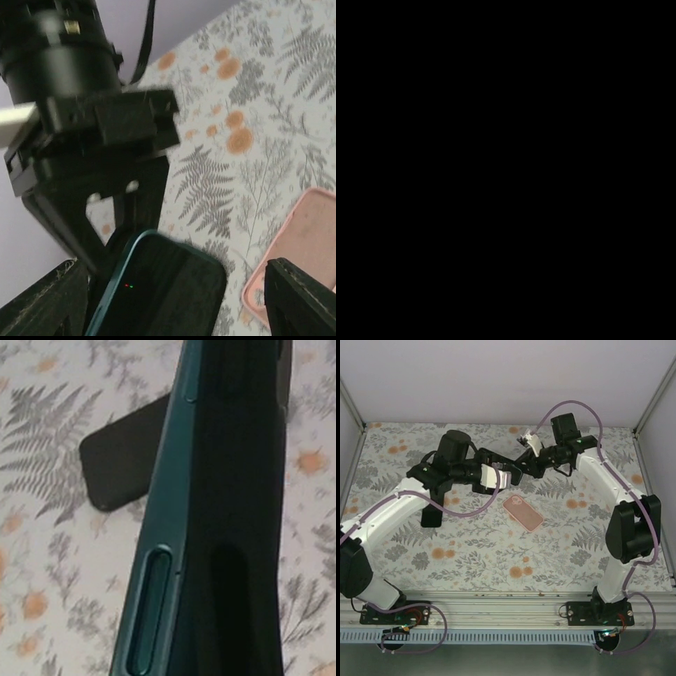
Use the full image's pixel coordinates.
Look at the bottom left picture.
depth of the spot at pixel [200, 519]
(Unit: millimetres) Roughly 78 mm.
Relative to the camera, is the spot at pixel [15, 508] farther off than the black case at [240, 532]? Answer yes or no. Yes
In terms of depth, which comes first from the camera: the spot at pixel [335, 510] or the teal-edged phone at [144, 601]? The teal-edged phone at [144, 601], it seems.
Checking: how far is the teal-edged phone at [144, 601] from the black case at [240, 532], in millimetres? ~16 mm
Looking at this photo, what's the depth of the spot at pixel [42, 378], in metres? 0.520 m, roughly.
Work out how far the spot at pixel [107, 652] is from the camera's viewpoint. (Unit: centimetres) About 36.1 cm.
